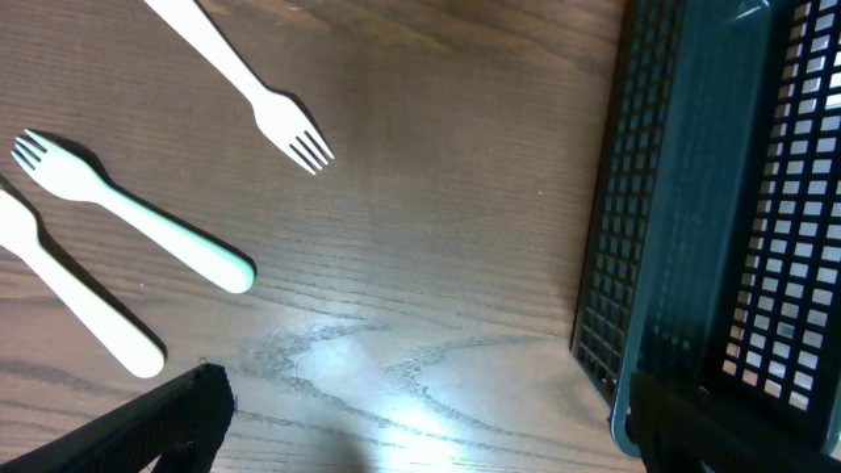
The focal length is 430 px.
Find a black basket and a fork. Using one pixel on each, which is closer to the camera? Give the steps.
Black basket: at (711, 294), depth ≈ 30.1 cm
Fork: at (54, 166), depth ≈ 24.9 cm
Comparison: 24.9 < 30.1
Closer: fork
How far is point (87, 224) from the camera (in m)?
0.261
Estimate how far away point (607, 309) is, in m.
0.242
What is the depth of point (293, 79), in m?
0.263
